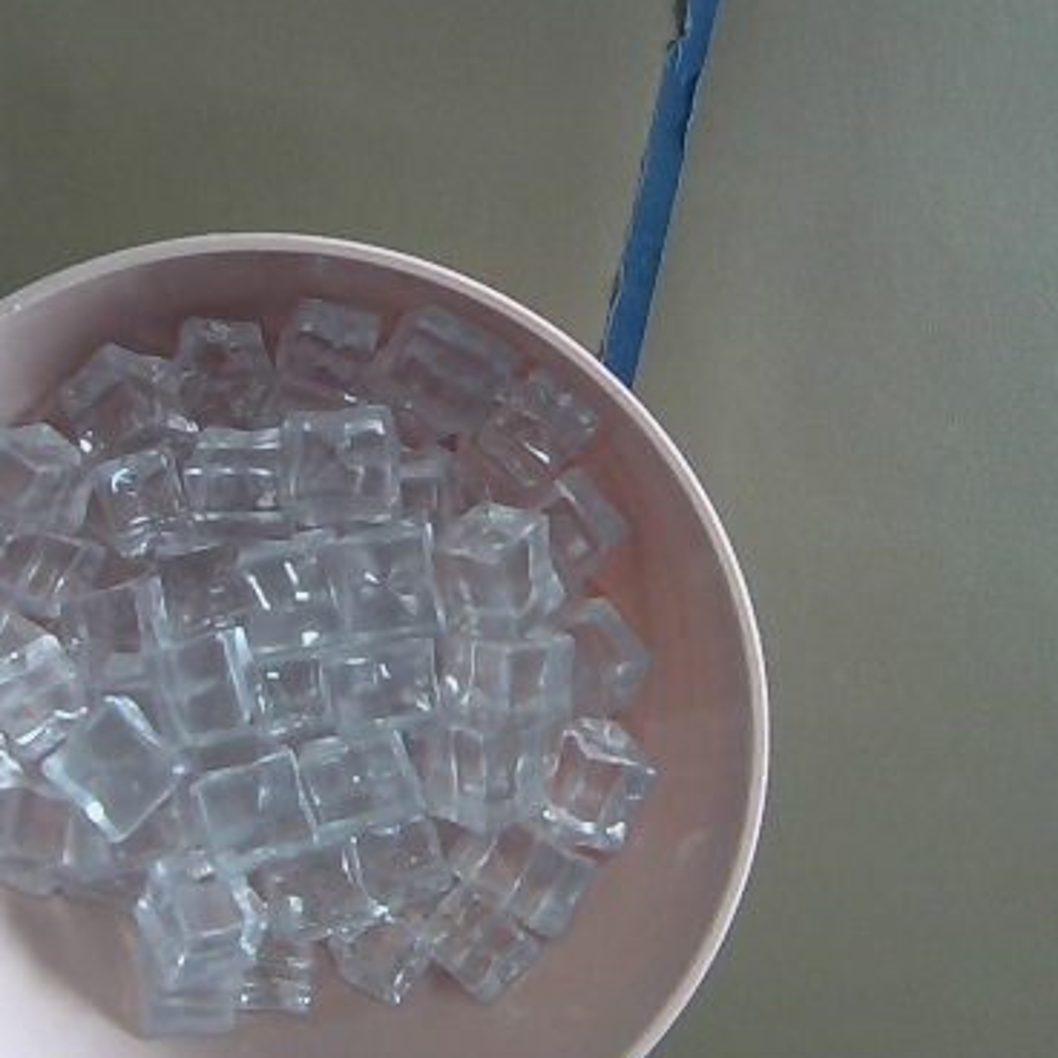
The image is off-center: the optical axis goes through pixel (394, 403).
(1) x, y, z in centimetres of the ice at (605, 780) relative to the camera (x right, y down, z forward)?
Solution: (4.9, 8.8, 31.0)
